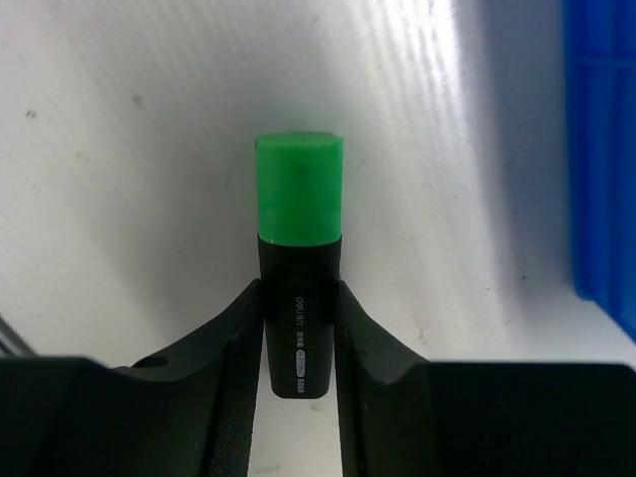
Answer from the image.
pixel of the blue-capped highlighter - not visible
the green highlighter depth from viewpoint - 4.6 inches
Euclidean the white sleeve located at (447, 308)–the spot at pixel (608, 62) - not visible
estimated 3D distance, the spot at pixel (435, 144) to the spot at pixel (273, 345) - 3.4 inches
